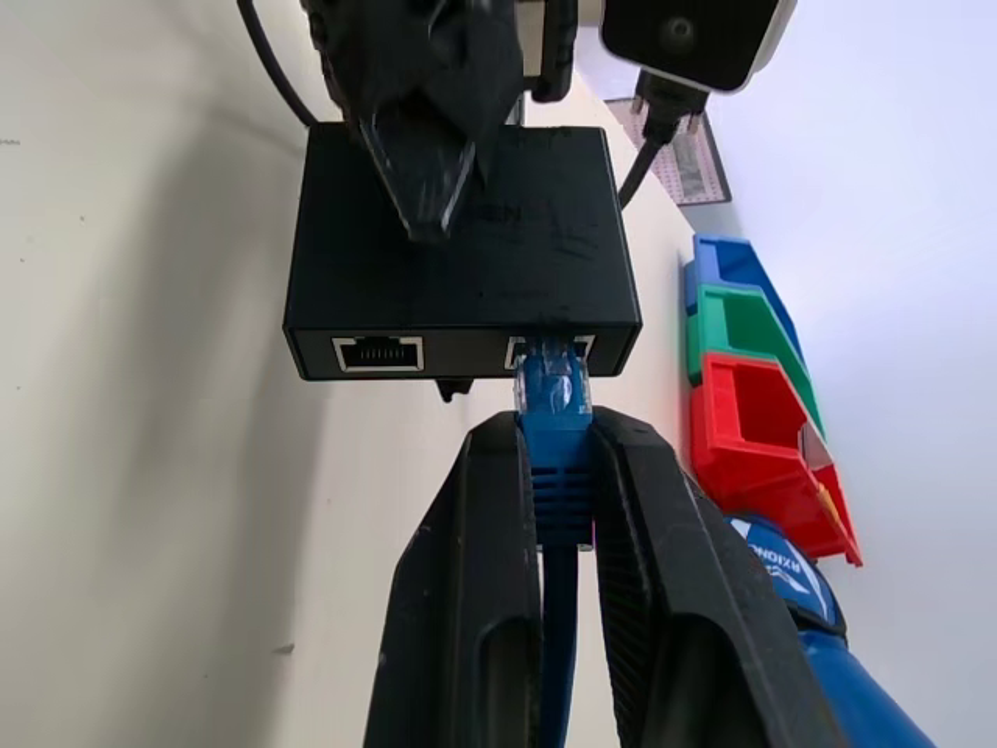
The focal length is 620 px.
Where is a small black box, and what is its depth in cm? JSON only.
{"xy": [535, 261], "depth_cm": 11.9}
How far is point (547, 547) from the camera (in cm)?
8.9
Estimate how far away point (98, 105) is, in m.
0.19
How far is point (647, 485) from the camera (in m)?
0.07
